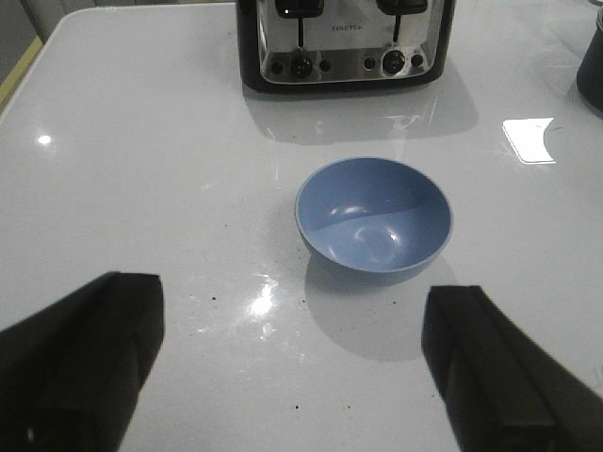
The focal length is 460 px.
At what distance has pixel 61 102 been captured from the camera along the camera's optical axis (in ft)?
2.011

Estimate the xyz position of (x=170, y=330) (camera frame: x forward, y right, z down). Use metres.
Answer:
(0.383, -0.109, 0.104)

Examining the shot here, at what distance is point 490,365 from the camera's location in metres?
0.082

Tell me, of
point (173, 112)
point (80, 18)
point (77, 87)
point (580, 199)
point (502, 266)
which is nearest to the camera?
point (502, 266)

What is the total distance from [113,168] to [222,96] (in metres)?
0.175

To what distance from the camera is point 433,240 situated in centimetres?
39.4

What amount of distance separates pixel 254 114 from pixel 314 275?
0.256m

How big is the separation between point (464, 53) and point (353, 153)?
282mm

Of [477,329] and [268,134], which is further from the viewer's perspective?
[268,134]

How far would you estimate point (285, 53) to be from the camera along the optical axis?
0.567 meters

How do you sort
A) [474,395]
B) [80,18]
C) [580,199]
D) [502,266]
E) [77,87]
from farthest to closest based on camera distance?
[80,18] → [77,87] → [580,199] → [502,266] → [474,395]

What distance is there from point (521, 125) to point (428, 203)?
0.221 meters

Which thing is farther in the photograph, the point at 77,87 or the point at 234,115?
the point at 77,87

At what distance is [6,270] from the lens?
0.429 m

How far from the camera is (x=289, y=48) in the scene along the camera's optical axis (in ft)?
1.843

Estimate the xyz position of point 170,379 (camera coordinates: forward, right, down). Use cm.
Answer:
(35.5, -10.1, 13.4)

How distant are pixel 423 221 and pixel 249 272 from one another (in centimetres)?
16.6

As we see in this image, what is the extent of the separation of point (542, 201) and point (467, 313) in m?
0.435

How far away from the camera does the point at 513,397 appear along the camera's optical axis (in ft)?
0.245

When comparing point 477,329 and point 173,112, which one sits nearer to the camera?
point 477,329

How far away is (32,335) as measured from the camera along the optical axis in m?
0.080

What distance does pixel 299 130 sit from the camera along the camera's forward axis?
0.565 meters

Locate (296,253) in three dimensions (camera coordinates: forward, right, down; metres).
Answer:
(0.436, -0.006, 0.046)
